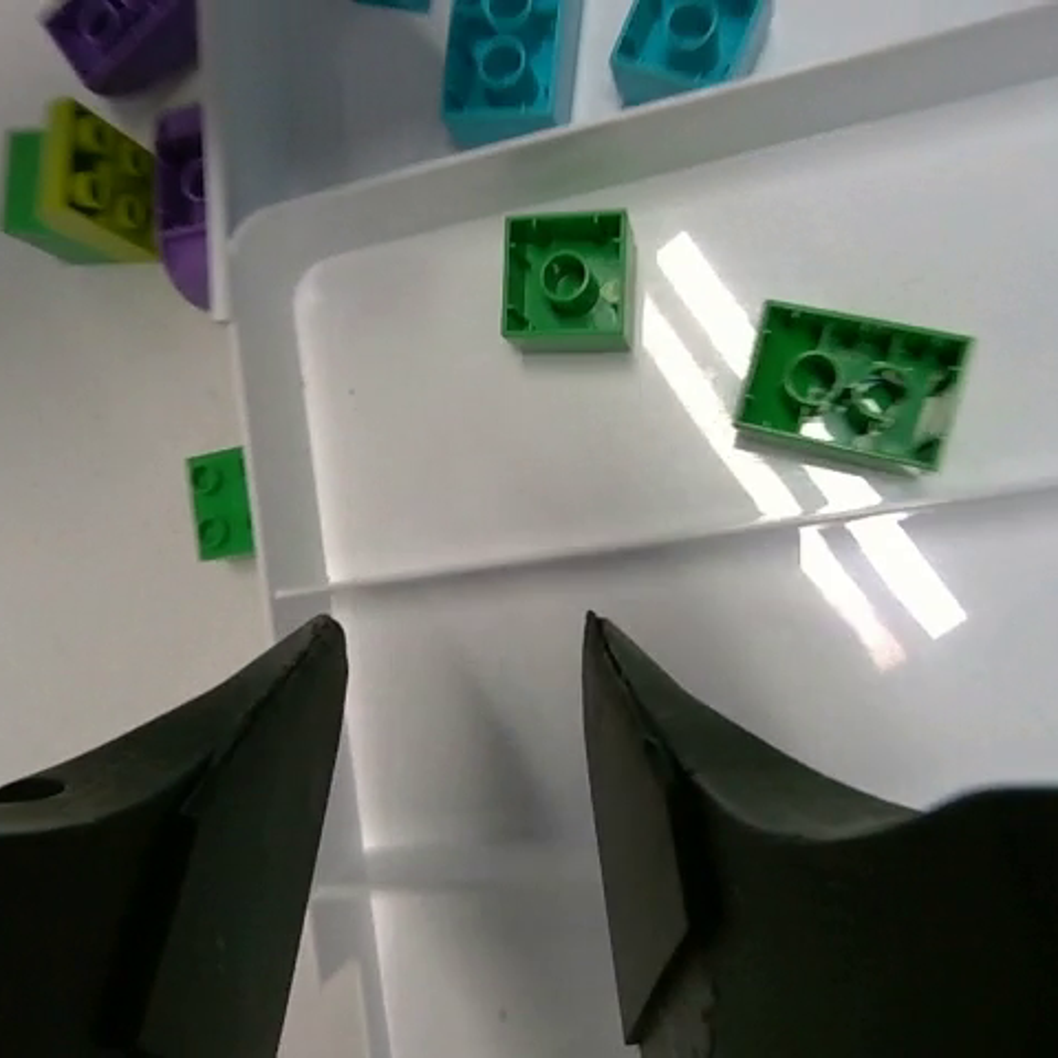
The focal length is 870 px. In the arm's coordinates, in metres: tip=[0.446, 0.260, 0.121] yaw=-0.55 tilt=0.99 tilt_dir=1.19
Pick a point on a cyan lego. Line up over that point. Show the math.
Cyan lego: pixel (677, 45)
Going straight down, the gripper lands at: (561, 628)
Error right in the picture: about 0.035 m
Error up in the picture: about 0.150 m
Picture right, in the arm's axes = (cos(yaw), sin(yaw)) = (cos(-0.55), sin(-0.55)) = (0.853, -0.523)
Picture up, in the arm's axes = (-sin(yaw), cos(yaw)) = (0.523, 0.853)
Move = error right * picture right + error up * picture up = 0.035 * (0.853, -0.523) + 0.150 * (0.523, 0.853) = (0.108, 0.110) m
Target = tip + move = (0.446, 0.260) + (0.108, 0.110) = (0.554, 0.370) m
Length of the move = sqrt(0.108^2 + 0.110^2) = 0.154 m
Lined up before moving (within 0.02 m)? 0.154 >= 0.02, so no
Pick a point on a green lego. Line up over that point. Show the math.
Green lego: pixel (847, 386)
Going straight down, the gripper lands at: (561, 628)
Error right in the picture: about 0.073 m
Error up in the picture: about 0.059 m
Picture right, in the arm's axes = (cos(yaw), sin(yaw)) = (cos(-0.55), sin(-0.55)) = (0.853, -0.523)
Picture up, in the arm's axes = (-sin(yaw), cos(yaw)) = (0.523, 0.853)
Move = error right * picture right + error up * picture up = 0.073 * (0.853, -0.523) + 0.059 * (0.523, 0.853) = (0.093, 0.012) m
Target = tip + move = (0.446, 0.260) + (0.093, 0.012) = (0.539, 0.272) m
Length of the move = sqrt(0.093^2 + 0.012^2) = 0.094 m
Lined up before moving (within 0.02 m)? 0.094 >= 0.02, so no
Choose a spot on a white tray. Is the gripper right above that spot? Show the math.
White tray: pixel (461, 494)
Going straight down, the gripper lands at: (561, 628)
Error right in the picture: about -0.029 m
Error up in the picture: about 0.038 m
Picture right, in the arm's axes = (cos(yaw), sin(yaw)) = (cos(-0.55), sin(-0.55)) = (0.853, -0.523)
Picture up, in the arm's axes = (-sin(yaw), cos(yaw)) = (0.523, 0.853)
Move = error right * picture right + error up * picture up = -0.029 * (0.853, -0.523) + 0.038 * (0.523, 0.853) = (-0.005, 0.048) m
Target = tip + move = (0.446, 0.260) + (-0.005, 0.048) = (0.441, 0.308) m
Length of the move = sqrt((-0.005)^2 + 0.048^2) = 0.048 m
Lined up (within 0.02 m)? 0.048 >= 0.02, so no
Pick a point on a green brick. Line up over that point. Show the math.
Green brick: pixel (217, 474)
Going straight down, the gripper lands at: (561, 628)
Error right in the picture: about -0.099 m
Error up in the picture: about 0.043 m
Picture right, in the arm's axes = (cos(yaw), sin(yaw)) = (cos(-0.55), sin(-0.55)) = (0.853, -0.523)
Picture up, in the arm's axes = (-sin(yaw), cos(yaw)) = (0.523, 0.853)
Move = error right * picture right + error up * picture up = -0.099 * (0.853, -0.523) + 0.043 * (0.523, 0.853) = (-0.062, 0.088) m
Target = tip + move = (0.446, 0.260) + (-0.062, 0.088) = (0.384, 0.348) m
Length of the move = sqrt((-0.062)^2 + 0.088^2) = 0.108 m
Lined up before moving (within 0.02 m)? 0.108 >= 0.02, so no
